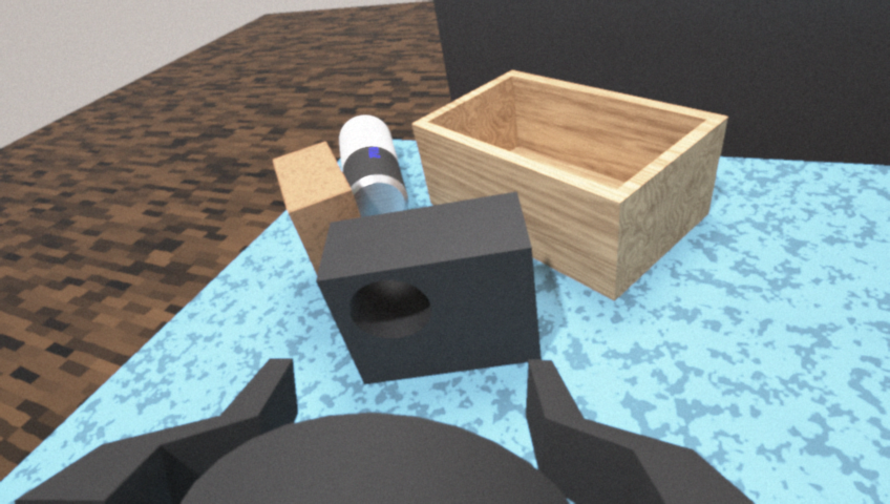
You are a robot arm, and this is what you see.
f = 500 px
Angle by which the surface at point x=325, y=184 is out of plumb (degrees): 90
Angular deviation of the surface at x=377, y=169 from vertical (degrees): 73
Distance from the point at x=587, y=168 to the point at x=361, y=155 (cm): 19.7
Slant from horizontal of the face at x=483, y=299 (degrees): 90
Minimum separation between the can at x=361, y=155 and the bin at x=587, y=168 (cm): 1.8
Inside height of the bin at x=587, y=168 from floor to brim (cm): 7.0
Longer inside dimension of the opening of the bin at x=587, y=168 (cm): 17.6
